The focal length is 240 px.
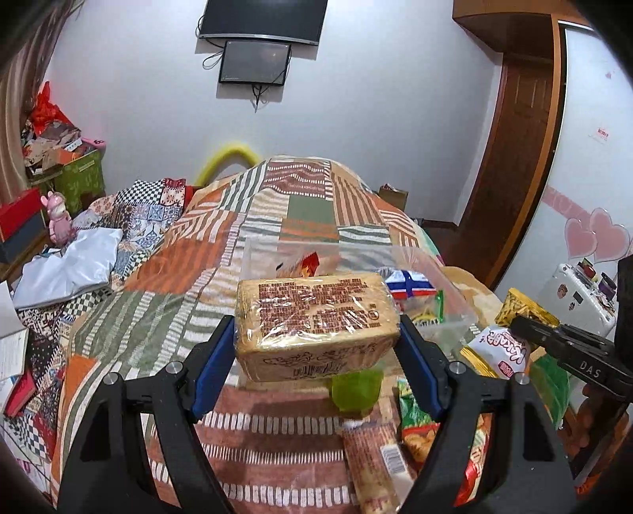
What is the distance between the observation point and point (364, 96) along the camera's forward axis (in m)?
1.388

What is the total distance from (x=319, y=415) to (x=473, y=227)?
2.417m

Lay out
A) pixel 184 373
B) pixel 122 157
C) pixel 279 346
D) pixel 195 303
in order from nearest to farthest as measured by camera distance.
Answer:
1. pixel 184 373
2. pixel 279 346
3. pixel 195 303
4. pixel 122 157

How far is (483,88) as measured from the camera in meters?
1.454

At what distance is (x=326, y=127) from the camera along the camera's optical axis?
58.09 inches

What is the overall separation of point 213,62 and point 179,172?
0.769m

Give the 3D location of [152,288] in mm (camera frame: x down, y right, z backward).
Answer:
(47, -234, -288)

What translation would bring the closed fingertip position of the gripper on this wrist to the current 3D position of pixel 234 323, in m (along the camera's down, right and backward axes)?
(-0.005, -0.036, 0.030)

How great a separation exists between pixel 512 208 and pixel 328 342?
2.222 m

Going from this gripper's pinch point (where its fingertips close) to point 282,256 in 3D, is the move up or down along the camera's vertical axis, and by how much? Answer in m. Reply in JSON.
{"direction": "up", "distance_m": 0.033}

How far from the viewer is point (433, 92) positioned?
1441 mm

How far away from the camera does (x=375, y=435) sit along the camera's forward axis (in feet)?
0.509

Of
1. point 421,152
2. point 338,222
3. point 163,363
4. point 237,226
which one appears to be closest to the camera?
point 163,363

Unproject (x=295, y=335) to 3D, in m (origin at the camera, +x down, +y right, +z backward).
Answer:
(0.032, -0.009, -0.093)

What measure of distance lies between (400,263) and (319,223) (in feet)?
0.749

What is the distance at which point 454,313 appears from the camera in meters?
0.262

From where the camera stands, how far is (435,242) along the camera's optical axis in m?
2.056

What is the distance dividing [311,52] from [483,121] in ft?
5.603

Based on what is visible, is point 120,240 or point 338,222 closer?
point 338,222

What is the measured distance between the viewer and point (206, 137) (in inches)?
51.36

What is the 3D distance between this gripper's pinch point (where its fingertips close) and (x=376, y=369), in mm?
107

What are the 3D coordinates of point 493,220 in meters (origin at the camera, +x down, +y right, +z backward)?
(-0.316, 1.588, -1.749)

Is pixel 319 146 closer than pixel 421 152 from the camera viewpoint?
Yes

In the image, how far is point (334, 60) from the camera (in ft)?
3.938

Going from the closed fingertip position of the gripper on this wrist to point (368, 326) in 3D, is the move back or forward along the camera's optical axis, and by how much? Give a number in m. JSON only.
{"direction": "back", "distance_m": 0.031}

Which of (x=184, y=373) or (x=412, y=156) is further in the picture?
(x=412, y=156)

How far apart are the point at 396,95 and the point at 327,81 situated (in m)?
0.526
